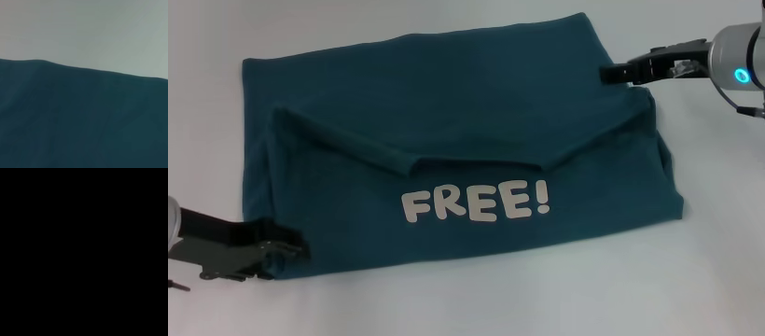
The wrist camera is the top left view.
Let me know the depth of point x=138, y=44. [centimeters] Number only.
51

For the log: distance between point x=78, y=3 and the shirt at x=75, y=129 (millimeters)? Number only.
294

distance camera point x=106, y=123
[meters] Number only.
0.40

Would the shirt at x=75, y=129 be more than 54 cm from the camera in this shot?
no

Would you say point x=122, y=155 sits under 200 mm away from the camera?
no

